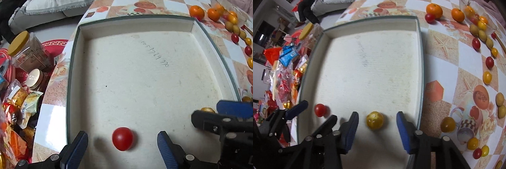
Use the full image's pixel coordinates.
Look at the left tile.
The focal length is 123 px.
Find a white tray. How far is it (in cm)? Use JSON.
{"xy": [141, 22], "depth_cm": 17.3}
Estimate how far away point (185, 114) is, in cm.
13.5
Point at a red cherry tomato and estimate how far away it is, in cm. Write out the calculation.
Pixel: (122, 141)
Opposite edges: (112, 139), (133, 139)
Size in the image = 133 - 112 = 21 px
Physical size ≈ 2.1 cm
Depth = focal length · physical size / size in the image = 123 · 2.1 / 21 = 12.3 cm
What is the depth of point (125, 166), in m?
0.122
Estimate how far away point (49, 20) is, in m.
0.925
